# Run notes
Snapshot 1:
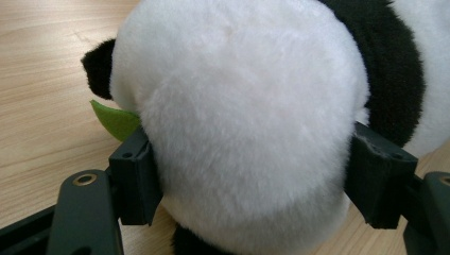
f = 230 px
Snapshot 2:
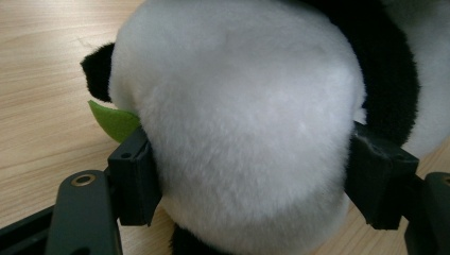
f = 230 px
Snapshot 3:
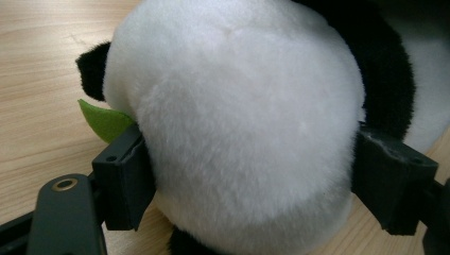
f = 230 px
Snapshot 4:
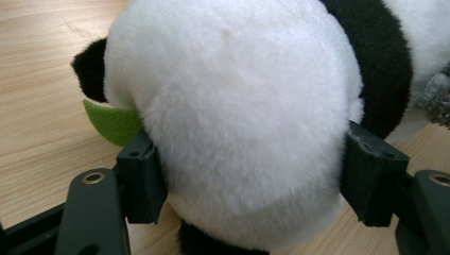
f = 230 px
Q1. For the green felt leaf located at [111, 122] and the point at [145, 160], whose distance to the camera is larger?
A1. Of the two, the green felt leaf located at [111, 122] and the point at [145, 160], the farther is the green felt leaf located at [111, 122].

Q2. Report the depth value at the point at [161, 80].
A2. In this image, the depth of the point at [161, 80] is roughly 80 millimeters.

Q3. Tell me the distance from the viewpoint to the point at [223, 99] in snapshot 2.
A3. In camera coordinates, the point at [223, 99] in snapshot 2 has a depth of 76 millimeters.

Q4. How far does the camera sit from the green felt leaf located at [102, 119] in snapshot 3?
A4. From the lens, the green felt leaf located at [102, 119] in snapshot 3 is about 103 millimeters away.

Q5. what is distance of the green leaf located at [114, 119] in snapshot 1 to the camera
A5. The green leaf located at [114, 119] in snapshot 1 has a depth from the camera of 105 millimeters.

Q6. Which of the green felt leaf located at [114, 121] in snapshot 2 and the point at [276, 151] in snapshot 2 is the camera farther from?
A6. Checking the green felt leaf located at [114, 121] in snapshot 2 against the point at [276, 151] in snapshot 2, the farther from the camera turns out to be the green felt leaf located at [114, 121] in snapshot 2.

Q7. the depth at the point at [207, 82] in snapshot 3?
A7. Along the camera's viewing axis, the point at [207, 82] in snapshot 3 is 69 millimeters out.

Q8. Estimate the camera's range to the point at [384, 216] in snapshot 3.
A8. The point at [384, 216] in snapshot 3 is at a depth of 70 millimeters.

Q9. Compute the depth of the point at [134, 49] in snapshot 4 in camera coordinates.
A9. Relative to the camera, the point at [134, 49] in snapshot 4 sits at a depth of 86 millimeters.

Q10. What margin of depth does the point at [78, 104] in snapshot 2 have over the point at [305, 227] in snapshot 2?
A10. The difference in camera distance, the point at [78, 104] in snapshot 2 minus the point at [305, 227] in snapshot 2, is 95 millimeters.

